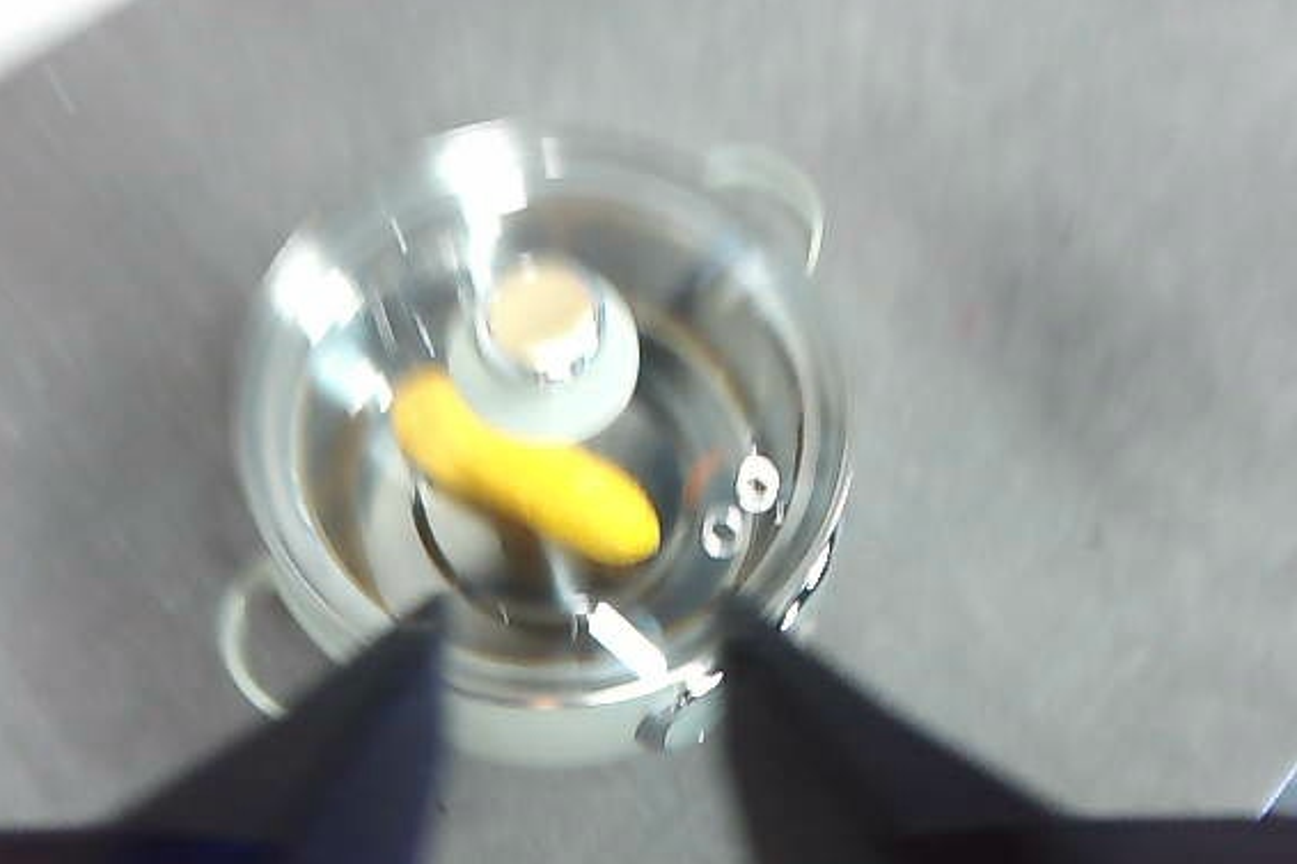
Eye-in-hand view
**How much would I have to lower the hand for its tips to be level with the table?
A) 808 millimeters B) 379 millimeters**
B

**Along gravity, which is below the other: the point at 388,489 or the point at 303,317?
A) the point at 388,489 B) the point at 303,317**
A

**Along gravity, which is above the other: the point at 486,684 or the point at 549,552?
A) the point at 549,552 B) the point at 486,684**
B

